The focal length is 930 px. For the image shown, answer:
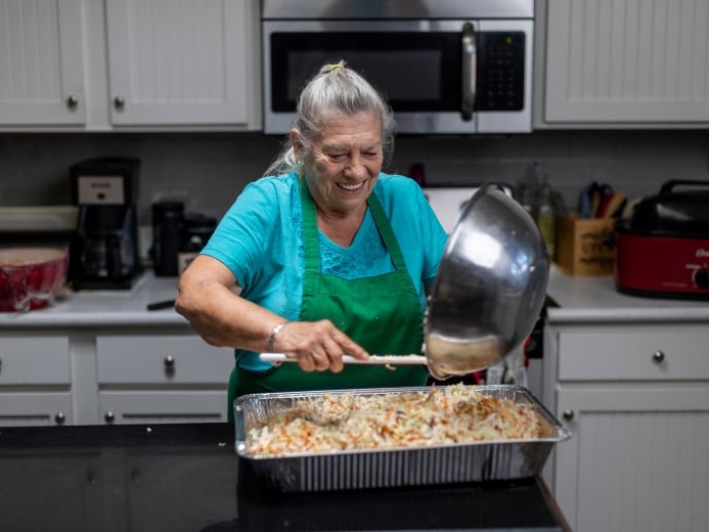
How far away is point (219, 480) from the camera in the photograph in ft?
4.95

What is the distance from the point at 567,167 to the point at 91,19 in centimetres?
171

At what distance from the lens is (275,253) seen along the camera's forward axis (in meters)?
1.85

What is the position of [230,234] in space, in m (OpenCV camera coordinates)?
(-0.23, -0.06, 1.76)

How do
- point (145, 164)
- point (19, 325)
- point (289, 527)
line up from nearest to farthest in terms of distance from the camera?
point (289, 527) → point (19, 325) → point (145, 164)

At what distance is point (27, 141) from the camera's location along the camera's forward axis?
335 cm

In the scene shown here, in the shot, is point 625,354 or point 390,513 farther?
point 625,354

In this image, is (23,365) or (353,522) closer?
(353,522)

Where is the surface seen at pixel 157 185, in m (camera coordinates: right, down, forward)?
(-0.72, -0.29, 3.38)

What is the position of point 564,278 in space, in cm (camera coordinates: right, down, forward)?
(71, 4, 314)

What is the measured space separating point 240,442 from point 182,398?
1.44 m

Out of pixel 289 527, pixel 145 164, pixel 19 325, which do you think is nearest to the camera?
pixel 289 527

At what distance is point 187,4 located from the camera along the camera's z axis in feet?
9.47

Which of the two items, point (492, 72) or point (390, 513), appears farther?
point (492, 72)

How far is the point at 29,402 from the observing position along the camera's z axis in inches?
110

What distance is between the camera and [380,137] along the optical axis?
5.75 ft

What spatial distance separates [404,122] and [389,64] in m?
0.18

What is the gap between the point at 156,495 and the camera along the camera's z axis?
1.46 m

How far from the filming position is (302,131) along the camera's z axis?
1.78 meters

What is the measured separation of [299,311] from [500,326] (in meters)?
0.56

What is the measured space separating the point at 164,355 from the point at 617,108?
1.61m

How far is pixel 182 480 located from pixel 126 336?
1315 mm

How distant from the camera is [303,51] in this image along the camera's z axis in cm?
288
